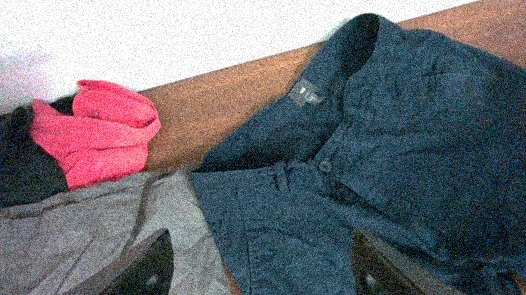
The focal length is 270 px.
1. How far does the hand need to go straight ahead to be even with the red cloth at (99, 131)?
29.2 cm
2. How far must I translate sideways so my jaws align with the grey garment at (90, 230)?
left: 22.7 cm
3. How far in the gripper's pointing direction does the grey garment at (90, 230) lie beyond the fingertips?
19.3 cm
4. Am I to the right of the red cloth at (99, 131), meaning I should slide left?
yep
